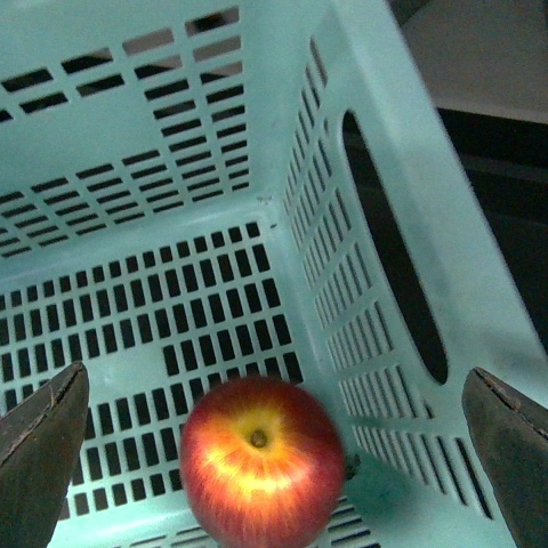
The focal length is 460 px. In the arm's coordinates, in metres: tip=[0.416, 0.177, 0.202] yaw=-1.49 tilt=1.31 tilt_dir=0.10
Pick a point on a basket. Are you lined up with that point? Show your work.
Basket: at (114, 188)
Spot straight below the gripper: (277, 529)
Offset right in the picture ≈ -0.092 m
Offset up in the picture ≈ 0.187 m
Picture right, in the arm's axes = (cos(yaw), sin(yaw)) = (cos(-1.49), sin(-1.49)) = (0.081, -0.997)
Picture up, in the arm's axes = (-sin(yaw), cos(yaw)) = (0.997, 0.081)
Move = offset right · picture right + offset up · picture up = -0.092 · (0.081, -0.997) + 0.187 · (0.997, 0.081) = (0.179, 0.107) m
Target = tip + move = (0.416, 0.177) + (0.179, 0.107) = (0.595, 0.284) m
Distance to move = √(0.179² + 0.107²) = 0.209 m
Lined up (within 0.02 m)? 0.209 ≥ 0.02, so no
